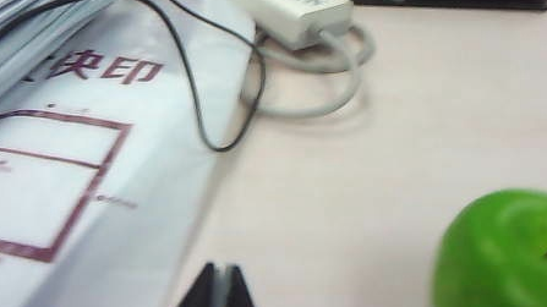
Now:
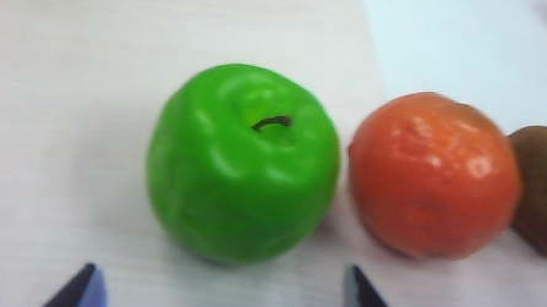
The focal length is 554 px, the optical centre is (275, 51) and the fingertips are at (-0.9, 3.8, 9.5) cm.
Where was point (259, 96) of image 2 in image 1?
[545, 222]
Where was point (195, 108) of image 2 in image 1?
[481, 238]
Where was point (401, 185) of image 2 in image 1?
out of view
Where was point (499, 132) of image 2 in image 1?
out of view
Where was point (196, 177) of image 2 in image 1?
out of view
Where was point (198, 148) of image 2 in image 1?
[493, 280]
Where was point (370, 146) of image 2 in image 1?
out of view
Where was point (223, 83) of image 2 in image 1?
[503, 211]
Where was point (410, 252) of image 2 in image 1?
out of view
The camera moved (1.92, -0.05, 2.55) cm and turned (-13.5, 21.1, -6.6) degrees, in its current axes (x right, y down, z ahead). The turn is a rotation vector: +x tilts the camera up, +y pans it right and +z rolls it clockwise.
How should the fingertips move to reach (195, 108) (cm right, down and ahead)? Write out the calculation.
In image 1: (481, 238)
Lens distortion: small
With the camera's turn undone = (481, 238) rotated by (13.5, -21.1, 6.6) degrees = (250, 102)
Parallax in x = 250 - 195 = 55 px
Pixels from centre = 250 - 275 = -25 px
Depth = (focal length * move right - pixels from centre * move ahead) / parallax = (554 * 1.92 - (-25) * 2.55) / 55 = (1063.68 - (-63.75)) / 55 = 1127.43 / 55 = 20.5 cm
Right of the camera = (x - centre x) * depth / focal length = (195 - 275) * 20.5 / 554 = -3.0 cm
Down from the camera = (y - centre y) * depth / focal length = (108 - 51) * 20.5 / 554 = 2.1 cm
From the fingertips = (right, down, depth) - fingertips = (-3.0, 2.1, 20.5) - (-0.9, 3.8, 9.5) = (-2.1, -1.7, 11.0) cm
Would closing now pinch that exact spot? no
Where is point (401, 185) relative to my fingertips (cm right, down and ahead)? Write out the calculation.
In image 1: out of view, so can't triangulate
Depth ≈ 23.5 cm
Right of the camera = (x - centre x) * depth / focal length = (401 - 275) * 23.5 / 554 = 5.3 cm
Down from the camera = (y - centre y) * depth / focal length = (185 - 51) * 23.5 / 554 = 5.7 cm
From the fingertips = (right, down, depth) - fingertips = (5.3, 5.7, 23.5) - (-0.9, 3.8, 9.5) = (6.2, 1.9, 14.0) cm
Would closing now pinch that exact spot? no
